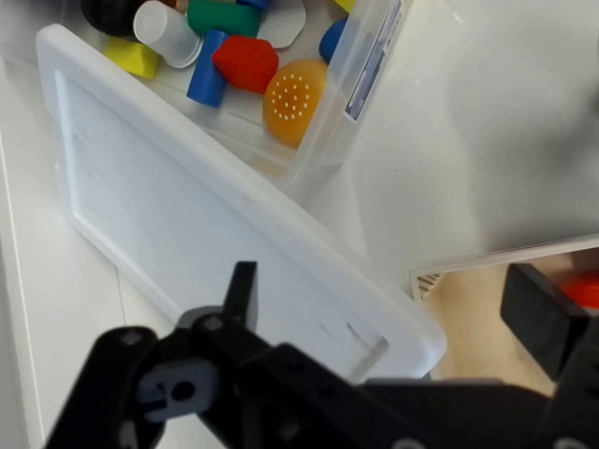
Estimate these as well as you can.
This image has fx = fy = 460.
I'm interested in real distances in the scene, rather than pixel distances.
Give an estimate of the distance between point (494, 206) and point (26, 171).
roughly 450 millimetres
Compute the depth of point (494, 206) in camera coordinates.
roughly 325 millimetres
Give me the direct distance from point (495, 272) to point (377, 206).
roughly 98 millimetres
